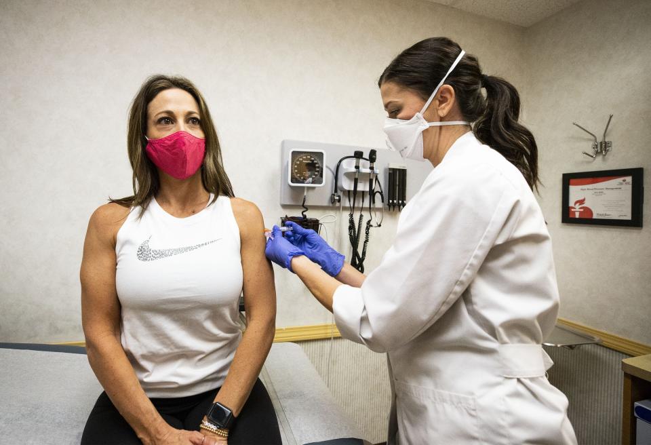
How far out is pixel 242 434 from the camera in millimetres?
1020

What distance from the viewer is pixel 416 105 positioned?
42.0 inches

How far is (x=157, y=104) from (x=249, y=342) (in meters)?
0.82

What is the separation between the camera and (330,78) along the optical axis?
2.09m

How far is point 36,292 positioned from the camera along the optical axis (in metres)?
1.71

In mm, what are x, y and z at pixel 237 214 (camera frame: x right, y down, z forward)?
(-299, -27, 1224)

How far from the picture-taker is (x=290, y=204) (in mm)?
2021

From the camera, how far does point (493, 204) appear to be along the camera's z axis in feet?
2.59

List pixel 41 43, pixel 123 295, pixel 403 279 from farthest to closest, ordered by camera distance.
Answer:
pixel 41 43
pixel 123 295
pixel 403 279

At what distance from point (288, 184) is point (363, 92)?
0.75m

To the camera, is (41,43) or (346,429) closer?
(346,429)

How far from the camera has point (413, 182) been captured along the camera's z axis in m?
2.30

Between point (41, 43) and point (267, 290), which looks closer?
point (267, 290)

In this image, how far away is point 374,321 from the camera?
2.77ft

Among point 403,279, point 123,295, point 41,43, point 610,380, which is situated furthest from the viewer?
point 610,380

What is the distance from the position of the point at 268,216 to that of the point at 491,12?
1.99m

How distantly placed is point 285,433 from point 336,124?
1.60 m

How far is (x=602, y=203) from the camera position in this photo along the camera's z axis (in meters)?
2.08

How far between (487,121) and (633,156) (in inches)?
58.9

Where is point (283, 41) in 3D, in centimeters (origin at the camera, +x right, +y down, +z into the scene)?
(-23, -100, 198)

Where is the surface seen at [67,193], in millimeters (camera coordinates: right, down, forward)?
(-1230, -137, 1712)

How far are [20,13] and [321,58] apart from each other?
4.67ft
